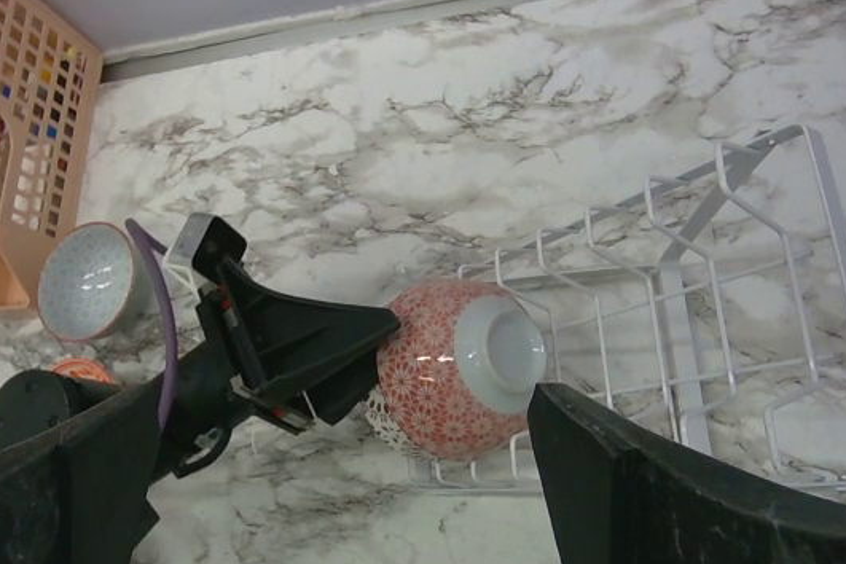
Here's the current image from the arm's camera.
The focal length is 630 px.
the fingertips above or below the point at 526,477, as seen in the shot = above
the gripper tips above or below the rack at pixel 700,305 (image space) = below
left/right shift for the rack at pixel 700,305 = right: 24.9 cm
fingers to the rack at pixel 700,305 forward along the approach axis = 21.1 cm
